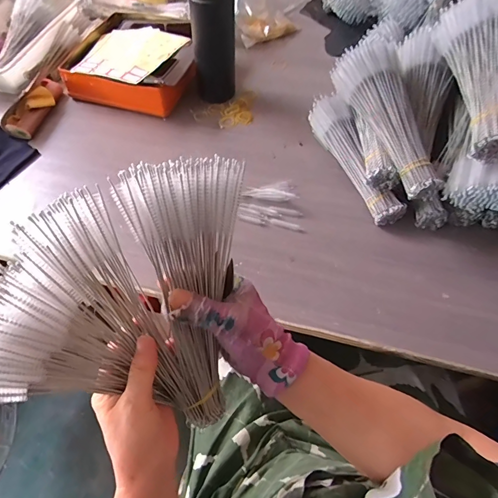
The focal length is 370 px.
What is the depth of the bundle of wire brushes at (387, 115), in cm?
56.5
